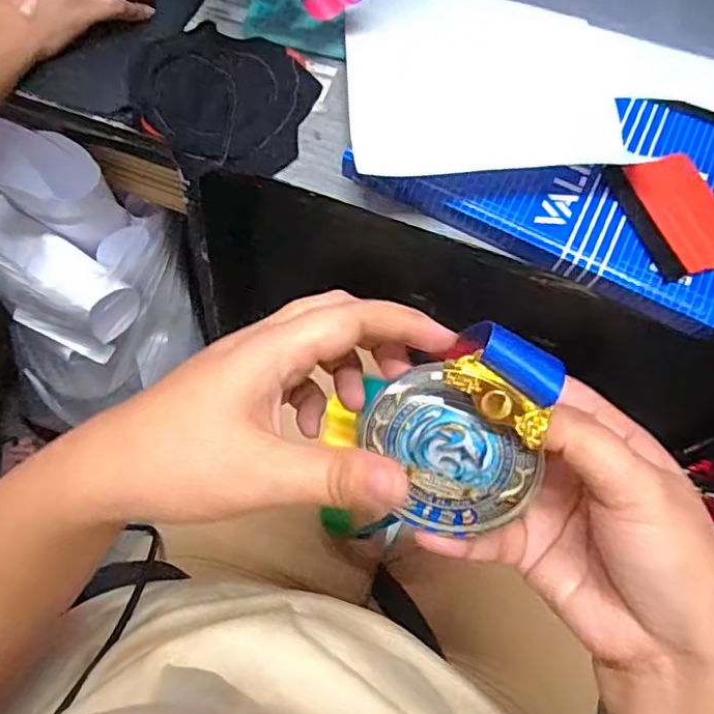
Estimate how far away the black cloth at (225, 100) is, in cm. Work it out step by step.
Edges: (128, 92), (322, 92)
Physical span ≈ 15.3 cm
Span in the image = 322 − 128 = 194 px
Focal length ≈ 630 px
Depth = focal length × physical span ÷ span in the image = 630 × 15.3 ÷ 194 = 49.7 cm
